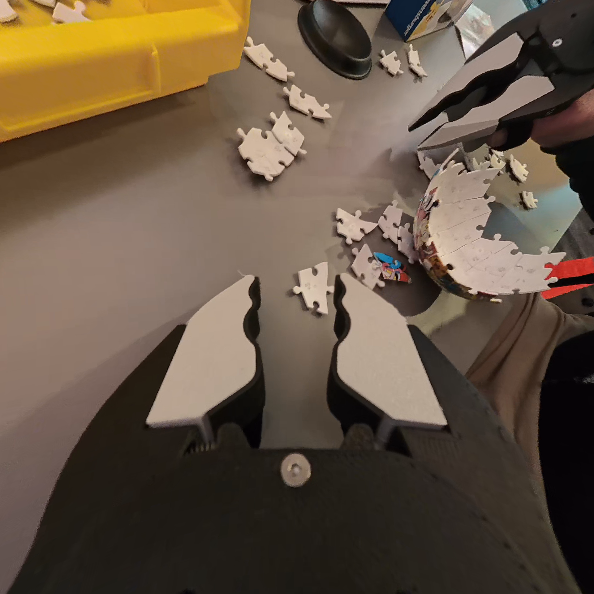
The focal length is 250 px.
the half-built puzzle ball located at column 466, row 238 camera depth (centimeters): 25
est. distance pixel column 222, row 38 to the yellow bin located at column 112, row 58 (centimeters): 6
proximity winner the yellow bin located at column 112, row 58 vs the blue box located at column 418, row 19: yellow bin
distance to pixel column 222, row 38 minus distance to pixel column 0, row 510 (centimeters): 4
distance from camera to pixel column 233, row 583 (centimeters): 4
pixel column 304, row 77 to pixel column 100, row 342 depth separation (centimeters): 11
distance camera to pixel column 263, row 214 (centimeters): 18
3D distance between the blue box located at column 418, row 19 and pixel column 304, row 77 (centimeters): 21
